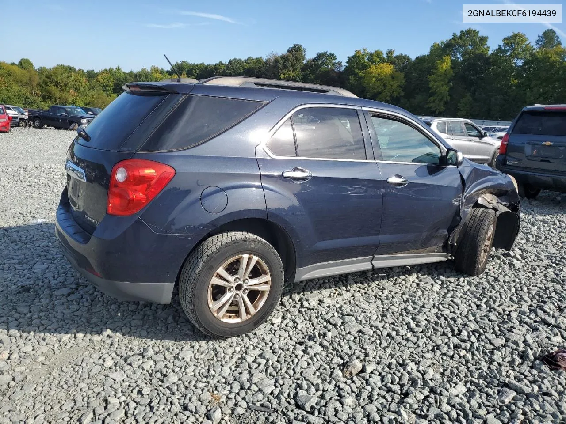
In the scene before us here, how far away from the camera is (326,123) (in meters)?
3.73

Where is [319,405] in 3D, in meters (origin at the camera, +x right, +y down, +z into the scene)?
(0.22, 1.18, 2.69)

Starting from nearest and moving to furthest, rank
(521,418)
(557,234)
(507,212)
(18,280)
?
(521,418), (18,280), (507,212), (557,234)

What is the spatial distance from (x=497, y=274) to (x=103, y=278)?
4.12 meters

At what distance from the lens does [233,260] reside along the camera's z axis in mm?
3186

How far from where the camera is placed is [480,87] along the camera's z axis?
224 ft

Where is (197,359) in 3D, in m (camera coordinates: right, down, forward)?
(-0.60, 1.04, 3.11)

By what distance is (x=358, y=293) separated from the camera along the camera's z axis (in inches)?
168

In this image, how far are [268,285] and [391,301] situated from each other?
138 centimetres

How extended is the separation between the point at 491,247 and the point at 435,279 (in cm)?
93

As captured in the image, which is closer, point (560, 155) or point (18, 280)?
point (18, 280)

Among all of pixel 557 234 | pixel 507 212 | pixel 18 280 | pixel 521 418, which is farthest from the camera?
pixel 557 234

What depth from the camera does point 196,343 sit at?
3293 mm

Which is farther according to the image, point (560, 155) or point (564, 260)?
point (560, 155)

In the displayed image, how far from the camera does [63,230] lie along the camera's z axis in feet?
11.1

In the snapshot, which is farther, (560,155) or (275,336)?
(560,155)

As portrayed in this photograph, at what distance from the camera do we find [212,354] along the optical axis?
317 cm

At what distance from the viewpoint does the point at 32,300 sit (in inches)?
150

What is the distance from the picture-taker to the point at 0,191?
8.23 meters

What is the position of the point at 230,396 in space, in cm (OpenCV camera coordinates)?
(-32, 114, 272)

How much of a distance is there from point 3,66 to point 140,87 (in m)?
85.0

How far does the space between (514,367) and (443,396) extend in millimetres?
733

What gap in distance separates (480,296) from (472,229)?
72 cm
